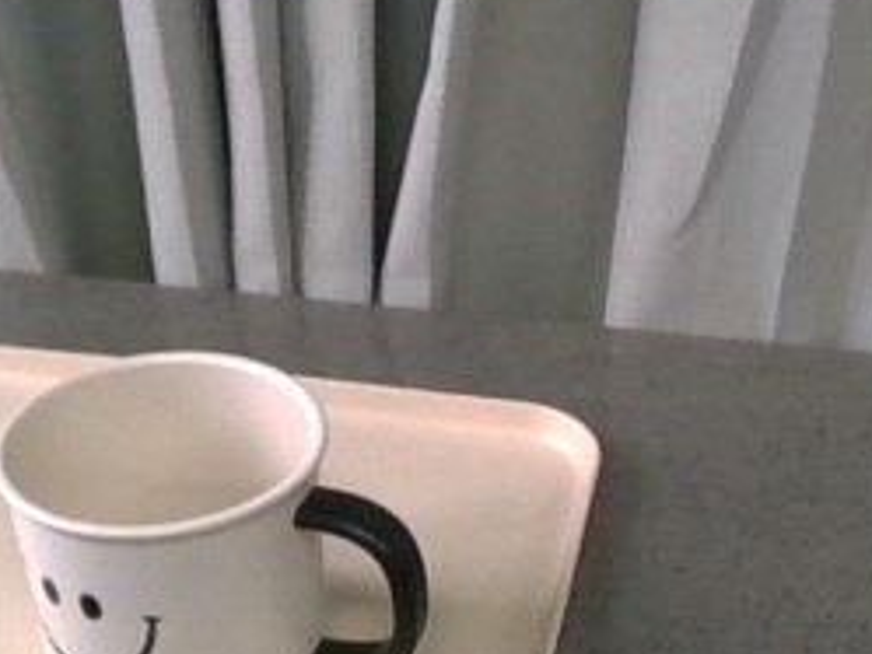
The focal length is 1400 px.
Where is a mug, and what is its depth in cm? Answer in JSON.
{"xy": [159, 477], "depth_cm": 44.4}
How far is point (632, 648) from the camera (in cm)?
46.0
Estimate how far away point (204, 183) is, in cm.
65.2
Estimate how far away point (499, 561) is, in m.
0.50
